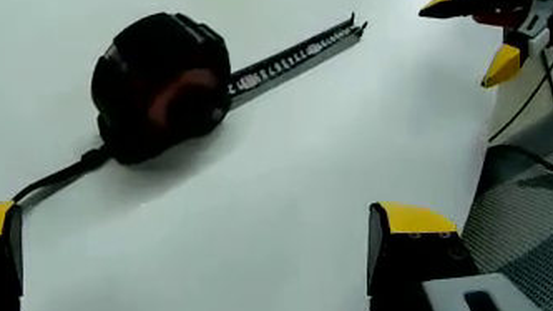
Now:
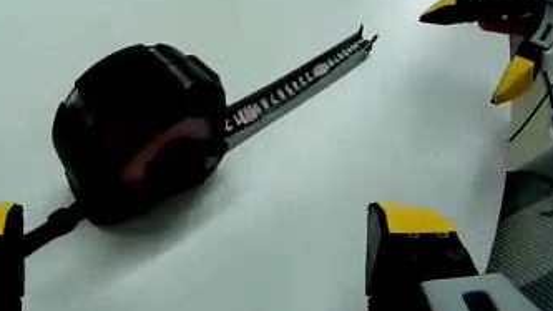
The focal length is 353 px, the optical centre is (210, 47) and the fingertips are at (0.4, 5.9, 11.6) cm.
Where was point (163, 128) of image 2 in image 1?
[180, 74]
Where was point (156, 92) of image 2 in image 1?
[176, 46]
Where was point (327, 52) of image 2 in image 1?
[321, 34]
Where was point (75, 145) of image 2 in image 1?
[110, 89]
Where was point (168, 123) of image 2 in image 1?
[184, 70]
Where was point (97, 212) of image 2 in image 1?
[122, 151]
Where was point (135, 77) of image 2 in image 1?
[159, 35]
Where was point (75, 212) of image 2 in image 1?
[104, 152]
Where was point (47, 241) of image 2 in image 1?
[76, 179]
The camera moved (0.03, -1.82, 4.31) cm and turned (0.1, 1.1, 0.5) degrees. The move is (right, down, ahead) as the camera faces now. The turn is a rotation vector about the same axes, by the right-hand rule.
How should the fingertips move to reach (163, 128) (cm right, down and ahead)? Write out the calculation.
Same point in image 1: (180, 74)
Lens distortion: small
Without the rotation = (180, 74) rotated by (-0.1, -1.1, -0.5) degrees = (173, 75)
Disparity in y = 75 − 128 = -53 px
Pixels from centre = 75 − 47 = 28 px
Depth = (focal length × move down − pixels from centre × move ahead) ÷ disparity = (353 × (-1.82) − 28 × 4.31) ÷ (-53) = (-642.46 − 120.68) ÷ (-53) = -763.14 ÷ (-53) = 14.4 cm
Right of the camera = (x − centre x) × depth ÷ focal length = (163 − 210) × 14.4 ÷ 353 = -1.9 cm
Down from the camera = (y − centre y) × depth ÷ focal length = (128 − 47) × 14.4 ÷ 353 = 3.3 cm
From the fingertips = (right, down, depth) − fingertips = (-1.9, 3.3, 14.4) − (0.4, 5.9, 11.6) = (-2.3, -2.6, 2.8) cm
If I closed now, would that point be between the fingertips? no
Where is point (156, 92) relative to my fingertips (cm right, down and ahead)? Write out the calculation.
Same point in image 1: (176, 46)
Lens distortion: small
Without the rotation = (176, 46) rotated by (-0.1, -1.1, -0.5) degrees = (169, 47)
Disparity in y = 47 − 92 = -45 px
Pixels from centre = 47 − 47 = 0 px
Depth = (focal length × move down − pixels from centre × move ahead) ÷ disparity = (353 × (-1.82) − 0 × 4.31) ÷ (-45) = (-642.46 − 0) ÷ (-45) = -642.46 ÷ (-45) = 14.3 cm
Right of the camera = (x − centre x) × depth ÷ focal length = (156 − 210) × 14.3 ÷ 353 = -2.2 cm
Down from the camera = (y − centre y) × depth ÷ focal length = (92 − 47) × 14.3 ÷ 353 = 1.8 cm
From the fingertips = (right, down, depth) − fingertips = (-2.2, 1.8, 14.3) − (0.4, 5.9, 11.6) = (-2.6, -4.1, 2.7) cm
If I closed now, would that point be between the fingertips? no
